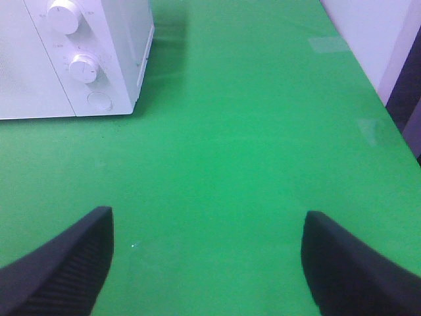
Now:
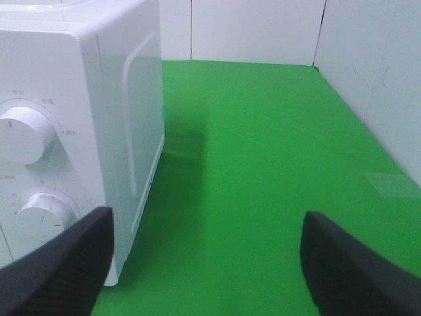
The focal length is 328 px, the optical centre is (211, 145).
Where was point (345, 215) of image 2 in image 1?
[286, 68]
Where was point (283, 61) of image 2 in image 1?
out of view
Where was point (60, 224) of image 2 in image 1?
[94, 70]
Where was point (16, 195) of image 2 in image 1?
[65, 57]
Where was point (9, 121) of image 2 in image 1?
[57, 7]
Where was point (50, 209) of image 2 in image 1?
[87, 61]
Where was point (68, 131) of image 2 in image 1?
[88, 12]
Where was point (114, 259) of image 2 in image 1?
[129, 97]
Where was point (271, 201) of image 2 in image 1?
[235, 64]
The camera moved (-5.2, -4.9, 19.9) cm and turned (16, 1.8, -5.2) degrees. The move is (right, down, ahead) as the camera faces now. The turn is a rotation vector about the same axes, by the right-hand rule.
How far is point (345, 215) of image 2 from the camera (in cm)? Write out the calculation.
Same point in image 1: (286, 68)
Lens distortion: small
With the camera's turn undone = (286, 68) rotated by (-16, -1.8, 5.2) degrees = (276, 167)
Shift in x = 276 - 345 = -69 px
Pixels from centre = 276 - 211 = 65 px
Depth = (focal length * move right - pixels from centre * move ahead) / shift = (328 * (-5.2) - 65 * 19.9) / (-69) = (-1705.6 - 1293.5) / (-69) = -2999.1 / (-69) = 43.5 cm
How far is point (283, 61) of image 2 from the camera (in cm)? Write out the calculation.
Same point in image 1: out of view, so can't triangulate
Depth by eye: about 92.6 cm
